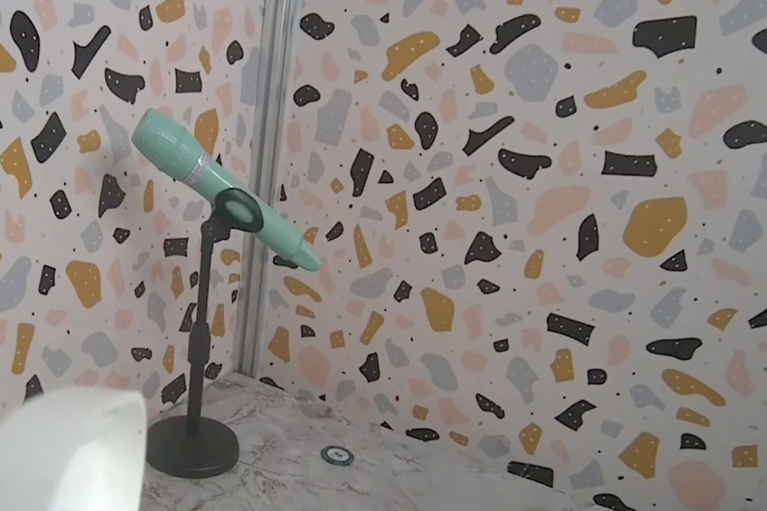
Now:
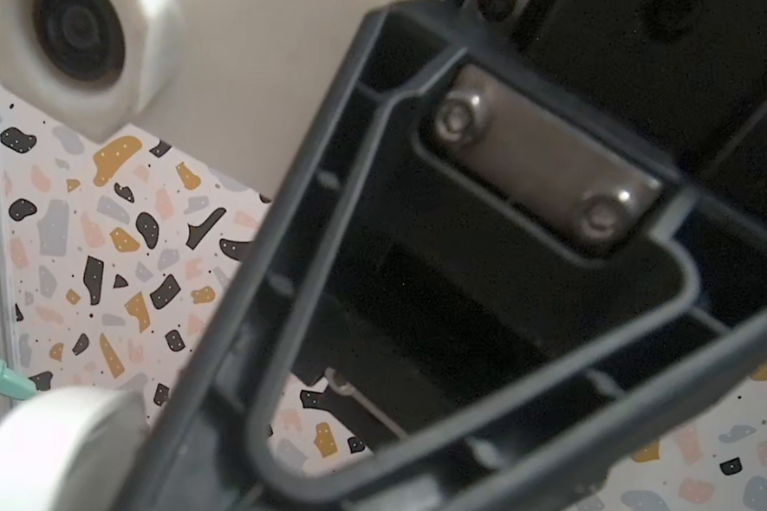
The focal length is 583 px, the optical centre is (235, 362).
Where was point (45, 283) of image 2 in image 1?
[313, 169]
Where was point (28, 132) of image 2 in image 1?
[327, 19]
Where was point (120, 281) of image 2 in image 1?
[387, 177]
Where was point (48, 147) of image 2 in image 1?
[344, 36]
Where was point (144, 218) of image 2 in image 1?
[424, 118]
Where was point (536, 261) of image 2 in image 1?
moved
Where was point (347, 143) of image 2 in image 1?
moved
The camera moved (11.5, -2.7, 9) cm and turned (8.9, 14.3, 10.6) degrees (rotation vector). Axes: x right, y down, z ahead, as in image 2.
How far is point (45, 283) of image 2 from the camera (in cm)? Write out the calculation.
Same point in image 1: (313, 169)
Lens distortion: small, but non-square pixels can throw off triangulation
Depth ≈ 77.8 cm
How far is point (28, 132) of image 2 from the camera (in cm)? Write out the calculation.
Same point in image 1: (327, 19)
Lens distortion: small, but non-square pixels can throw off triangulation
Depth ≈ 73.5 cm
